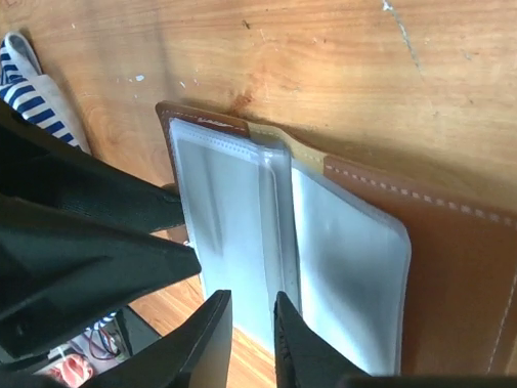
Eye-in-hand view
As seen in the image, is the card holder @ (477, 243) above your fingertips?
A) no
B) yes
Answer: B)
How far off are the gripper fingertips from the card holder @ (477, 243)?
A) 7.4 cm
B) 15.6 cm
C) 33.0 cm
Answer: A)
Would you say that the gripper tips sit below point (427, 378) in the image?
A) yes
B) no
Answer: B)
